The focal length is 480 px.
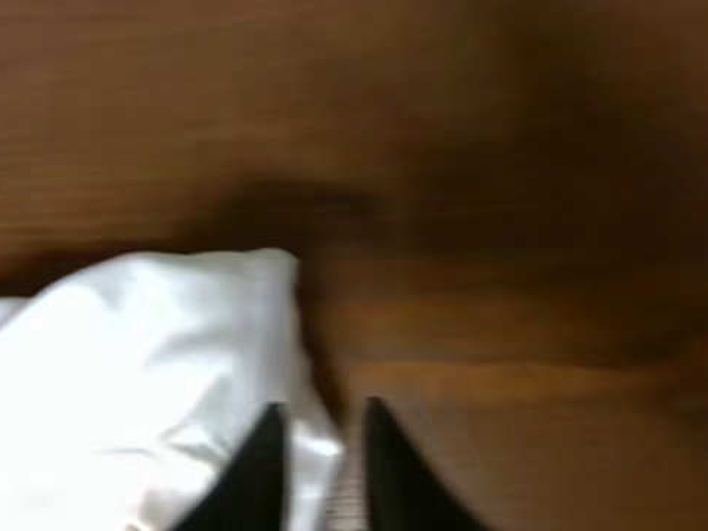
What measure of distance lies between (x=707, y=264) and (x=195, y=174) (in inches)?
8.63

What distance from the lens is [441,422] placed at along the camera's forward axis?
0.646 ft

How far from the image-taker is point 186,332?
18.5 cm

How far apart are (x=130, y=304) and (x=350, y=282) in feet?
0.296

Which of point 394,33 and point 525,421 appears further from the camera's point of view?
point 394,33

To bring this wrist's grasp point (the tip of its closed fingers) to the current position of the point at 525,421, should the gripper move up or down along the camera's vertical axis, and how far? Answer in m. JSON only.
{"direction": "down", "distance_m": 0.027}

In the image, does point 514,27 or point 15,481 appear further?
point 514,27

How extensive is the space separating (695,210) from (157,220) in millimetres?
230

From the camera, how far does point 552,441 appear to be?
193 mm

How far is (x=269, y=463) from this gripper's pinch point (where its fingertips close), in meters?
0.028

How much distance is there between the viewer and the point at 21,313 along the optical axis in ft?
0.602

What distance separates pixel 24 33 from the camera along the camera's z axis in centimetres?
23.4

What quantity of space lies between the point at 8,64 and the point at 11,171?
5.9 centimetres

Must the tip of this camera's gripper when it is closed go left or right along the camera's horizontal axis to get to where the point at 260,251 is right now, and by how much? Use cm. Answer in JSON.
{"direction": "left", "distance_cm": 3.5}

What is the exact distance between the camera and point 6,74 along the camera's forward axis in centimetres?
23.2

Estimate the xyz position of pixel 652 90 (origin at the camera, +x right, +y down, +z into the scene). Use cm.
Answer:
(12.6, -7.4, 21.0)

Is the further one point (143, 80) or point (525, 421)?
point (143, 80)

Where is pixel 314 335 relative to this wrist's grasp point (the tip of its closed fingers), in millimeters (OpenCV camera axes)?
(-10, -5, 110)

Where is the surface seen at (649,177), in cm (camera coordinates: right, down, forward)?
(12.2, -3.6, 20.5)

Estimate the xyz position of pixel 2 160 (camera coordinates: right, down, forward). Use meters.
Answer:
(-0.176, -0.053, 0.226)

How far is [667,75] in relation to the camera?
21.0 centimetres

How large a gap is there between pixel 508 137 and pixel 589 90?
0.040m

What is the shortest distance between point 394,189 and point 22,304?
16.4 cm

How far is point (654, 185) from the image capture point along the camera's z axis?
20.5 cm

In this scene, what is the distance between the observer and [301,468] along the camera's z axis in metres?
0.187
